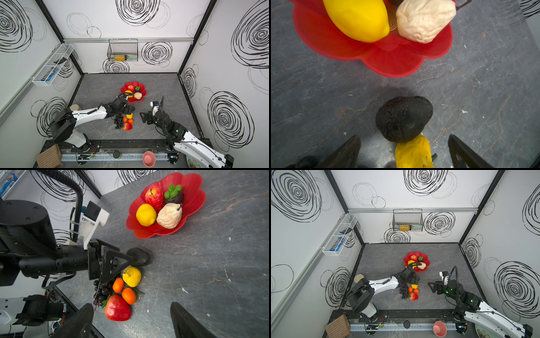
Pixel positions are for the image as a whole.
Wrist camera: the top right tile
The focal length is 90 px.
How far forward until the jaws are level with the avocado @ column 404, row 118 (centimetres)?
2.2 centimetres
